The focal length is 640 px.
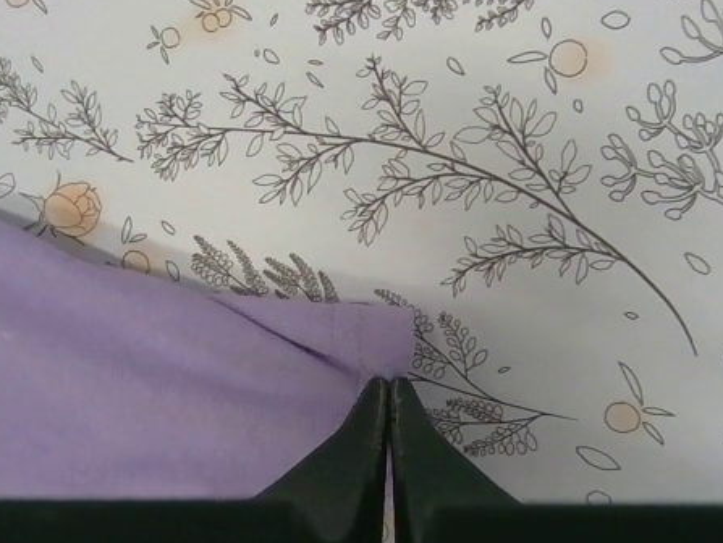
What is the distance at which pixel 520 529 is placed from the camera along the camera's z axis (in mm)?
32

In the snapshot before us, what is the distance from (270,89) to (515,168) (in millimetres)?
69

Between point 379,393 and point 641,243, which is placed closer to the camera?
point 379,393

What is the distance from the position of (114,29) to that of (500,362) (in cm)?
14.3

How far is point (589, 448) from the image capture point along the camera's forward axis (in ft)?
0.51

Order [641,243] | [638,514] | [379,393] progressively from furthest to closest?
[641,243], [379,393], [638,514]

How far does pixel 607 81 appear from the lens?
15.4cm

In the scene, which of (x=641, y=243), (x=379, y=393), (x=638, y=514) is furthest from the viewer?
(x=641, y=243)

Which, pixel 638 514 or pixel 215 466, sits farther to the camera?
pixel 215 466

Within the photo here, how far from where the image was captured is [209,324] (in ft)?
0.57

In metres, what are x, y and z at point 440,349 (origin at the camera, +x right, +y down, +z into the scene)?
(0.021, 0.021, 0.165)

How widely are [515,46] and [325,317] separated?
0.08 m

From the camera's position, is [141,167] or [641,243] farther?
[141,167]

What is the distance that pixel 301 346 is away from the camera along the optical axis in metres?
0.17

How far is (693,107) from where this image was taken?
149 mm

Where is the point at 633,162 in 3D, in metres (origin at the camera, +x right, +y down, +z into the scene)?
(0.066, -0.026, 0.152)

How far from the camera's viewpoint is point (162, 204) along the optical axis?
7.28 inches

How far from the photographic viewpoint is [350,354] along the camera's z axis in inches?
6.47

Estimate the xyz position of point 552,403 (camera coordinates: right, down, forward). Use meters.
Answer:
(0.049, 0.034, 0.158)

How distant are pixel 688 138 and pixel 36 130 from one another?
181mm

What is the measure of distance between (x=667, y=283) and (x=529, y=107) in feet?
0.18

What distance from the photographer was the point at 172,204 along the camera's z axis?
184mm

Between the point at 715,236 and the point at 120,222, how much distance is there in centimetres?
16.0
